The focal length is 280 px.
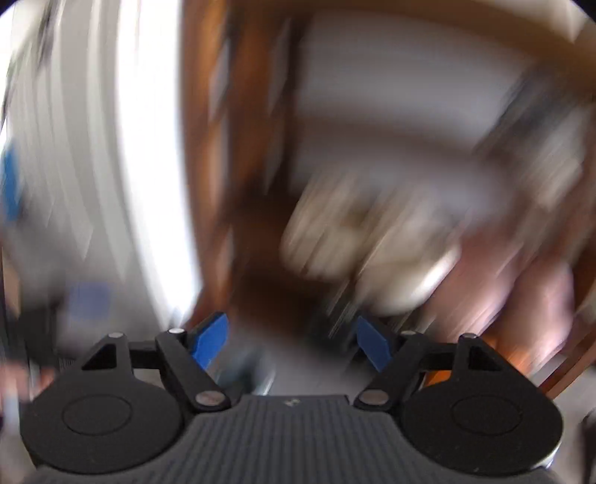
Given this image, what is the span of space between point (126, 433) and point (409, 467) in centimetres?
5.4

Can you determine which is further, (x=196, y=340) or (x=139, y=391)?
(x=196, y=340)

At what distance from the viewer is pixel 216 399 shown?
0.055 meters

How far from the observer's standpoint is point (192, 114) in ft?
1.303

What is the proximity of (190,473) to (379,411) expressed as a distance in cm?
4.0

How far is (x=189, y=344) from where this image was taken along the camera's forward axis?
0.094 m

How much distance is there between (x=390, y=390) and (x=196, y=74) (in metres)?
0.470

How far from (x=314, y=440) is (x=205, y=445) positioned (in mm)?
21

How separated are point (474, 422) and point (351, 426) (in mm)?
27

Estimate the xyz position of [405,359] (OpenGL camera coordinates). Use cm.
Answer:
(3.2, -3.2, -7.2)

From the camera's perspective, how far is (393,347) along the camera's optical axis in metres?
0.089

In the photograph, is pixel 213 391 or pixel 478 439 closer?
pixel 478 439

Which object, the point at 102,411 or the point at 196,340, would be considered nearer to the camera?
the point at 102,411

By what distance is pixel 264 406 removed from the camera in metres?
0.053

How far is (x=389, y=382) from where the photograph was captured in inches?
2.43

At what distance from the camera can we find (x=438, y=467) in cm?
3.3

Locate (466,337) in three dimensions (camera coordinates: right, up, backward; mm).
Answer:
(61, -30, -81)

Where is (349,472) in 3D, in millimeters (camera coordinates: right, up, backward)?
(9, -37, -35)

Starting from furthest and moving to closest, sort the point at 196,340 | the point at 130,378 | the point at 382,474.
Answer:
1. the point at 196,340
2. the point at 130,378
3. the point at 382,474

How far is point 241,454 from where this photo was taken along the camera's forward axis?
0.128ft

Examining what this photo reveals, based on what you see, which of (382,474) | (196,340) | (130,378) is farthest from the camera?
(196,340)

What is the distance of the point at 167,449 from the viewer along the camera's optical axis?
38 millimetres
